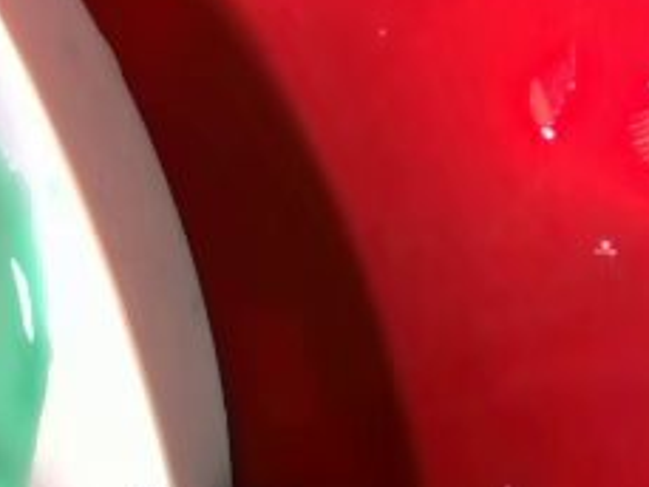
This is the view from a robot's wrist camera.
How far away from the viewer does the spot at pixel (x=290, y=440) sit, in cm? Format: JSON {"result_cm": 10.0}
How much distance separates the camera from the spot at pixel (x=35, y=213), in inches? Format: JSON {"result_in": 4.1}
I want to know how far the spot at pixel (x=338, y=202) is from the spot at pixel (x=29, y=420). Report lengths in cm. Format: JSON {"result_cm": 5.4}
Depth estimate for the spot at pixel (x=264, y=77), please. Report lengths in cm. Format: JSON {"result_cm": 9.0}
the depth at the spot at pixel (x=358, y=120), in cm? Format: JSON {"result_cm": 8.6}
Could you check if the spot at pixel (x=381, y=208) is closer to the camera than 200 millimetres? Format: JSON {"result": true}
